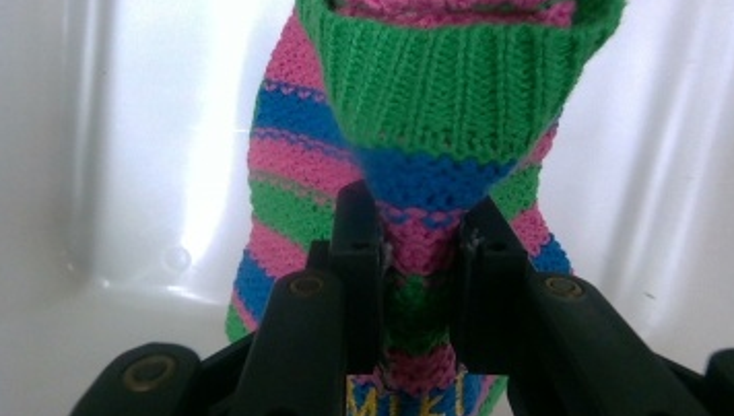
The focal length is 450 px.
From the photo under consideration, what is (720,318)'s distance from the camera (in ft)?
0.555

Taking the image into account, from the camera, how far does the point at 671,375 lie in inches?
2.11

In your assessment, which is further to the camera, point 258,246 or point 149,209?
point 149,209

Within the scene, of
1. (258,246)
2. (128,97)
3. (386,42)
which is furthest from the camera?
(128,97)

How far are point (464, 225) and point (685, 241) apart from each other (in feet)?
0.489

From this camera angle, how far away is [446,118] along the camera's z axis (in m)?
0.079

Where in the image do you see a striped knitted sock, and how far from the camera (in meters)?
(423,145), 0.081 meters

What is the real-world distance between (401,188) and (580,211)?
0.419 feet

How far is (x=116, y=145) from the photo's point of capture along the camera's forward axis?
0.571 ft

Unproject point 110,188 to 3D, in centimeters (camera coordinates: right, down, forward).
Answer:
(-10.3, -0.8, 17.8)

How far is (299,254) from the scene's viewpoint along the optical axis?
0.114 metres

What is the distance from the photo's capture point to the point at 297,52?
97 millimetres

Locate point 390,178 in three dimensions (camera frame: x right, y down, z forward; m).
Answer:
(0.004, -0.006, 0.085)

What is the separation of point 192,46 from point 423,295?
13.5 cm

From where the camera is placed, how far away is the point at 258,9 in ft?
0.537

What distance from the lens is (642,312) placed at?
0.192 meters

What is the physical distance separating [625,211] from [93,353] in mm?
212

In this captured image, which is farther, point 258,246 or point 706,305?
point 706,305
